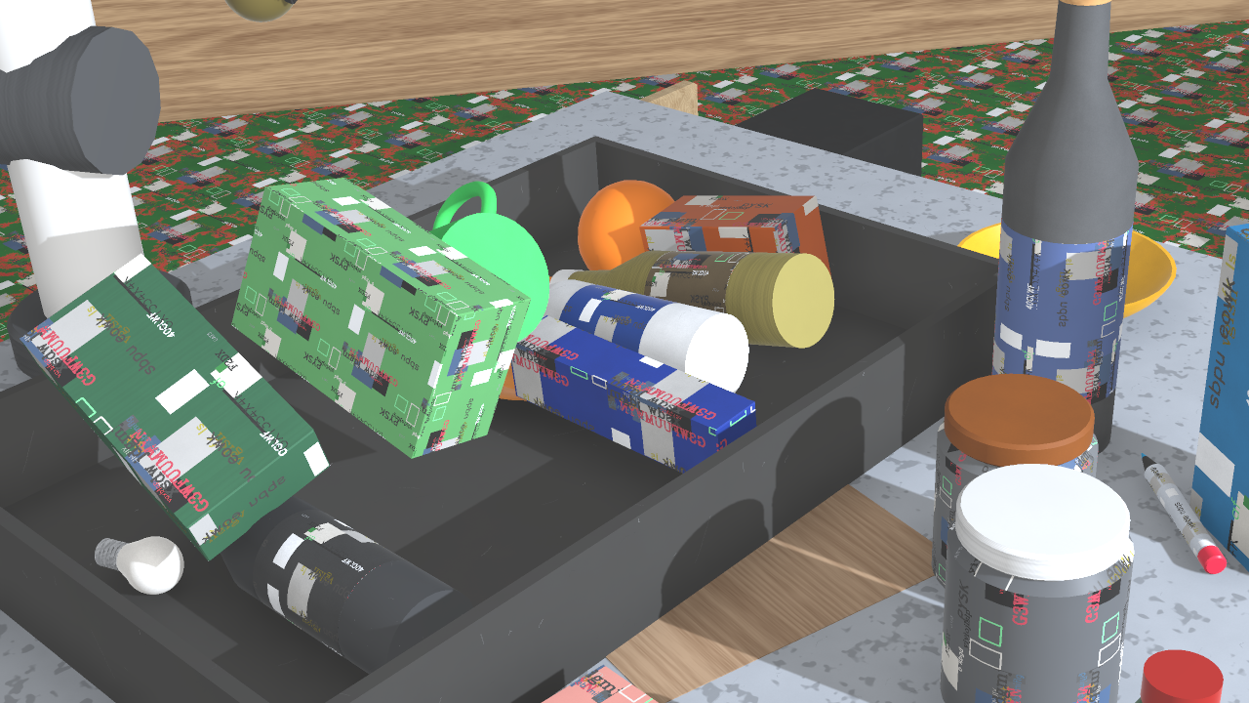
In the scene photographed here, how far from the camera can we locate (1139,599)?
0.907 metres

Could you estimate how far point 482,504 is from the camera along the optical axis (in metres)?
1.017

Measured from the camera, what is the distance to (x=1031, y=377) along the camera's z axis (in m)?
0.906

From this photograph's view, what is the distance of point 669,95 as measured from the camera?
2943 mm

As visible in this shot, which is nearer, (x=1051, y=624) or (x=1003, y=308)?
(x=1051, y=624)

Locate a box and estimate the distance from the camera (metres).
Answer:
(177, 404), 0.913 metres

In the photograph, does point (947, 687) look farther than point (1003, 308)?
No

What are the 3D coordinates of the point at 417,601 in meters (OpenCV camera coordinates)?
(-0.105, 0.126, 0.836)

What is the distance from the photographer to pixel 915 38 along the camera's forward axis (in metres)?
4.355

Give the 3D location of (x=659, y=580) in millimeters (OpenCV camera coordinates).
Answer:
(19, 125, 902)

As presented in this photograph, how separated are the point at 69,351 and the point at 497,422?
0.286 meters

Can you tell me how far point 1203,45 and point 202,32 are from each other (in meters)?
2.553

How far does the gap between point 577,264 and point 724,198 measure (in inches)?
6.26

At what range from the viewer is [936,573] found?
3.021 feet

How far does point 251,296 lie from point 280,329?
30 mm

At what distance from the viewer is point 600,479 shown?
1.034 metres

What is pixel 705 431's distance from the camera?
3.165 ft
